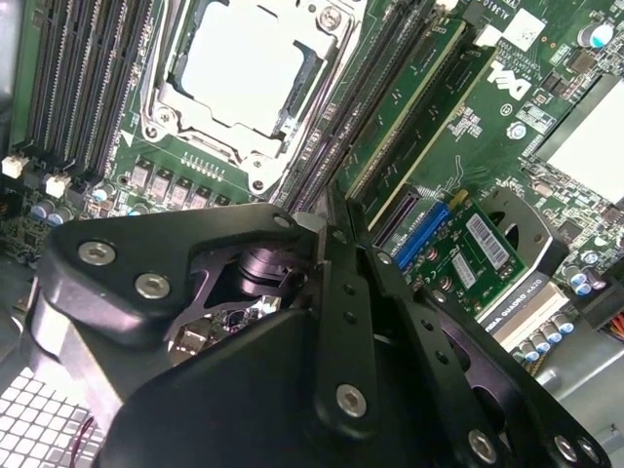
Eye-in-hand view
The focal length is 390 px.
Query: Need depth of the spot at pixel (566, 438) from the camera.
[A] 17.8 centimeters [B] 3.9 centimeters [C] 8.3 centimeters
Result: C
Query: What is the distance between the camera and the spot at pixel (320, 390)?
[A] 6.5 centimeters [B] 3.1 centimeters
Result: A
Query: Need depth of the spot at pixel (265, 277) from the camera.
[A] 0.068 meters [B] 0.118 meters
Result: B
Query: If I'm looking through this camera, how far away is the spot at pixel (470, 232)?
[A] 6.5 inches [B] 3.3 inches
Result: A
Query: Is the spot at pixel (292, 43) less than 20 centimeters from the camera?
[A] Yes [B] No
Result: A
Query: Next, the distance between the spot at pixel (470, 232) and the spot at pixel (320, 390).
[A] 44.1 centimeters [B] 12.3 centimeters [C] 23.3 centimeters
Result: B
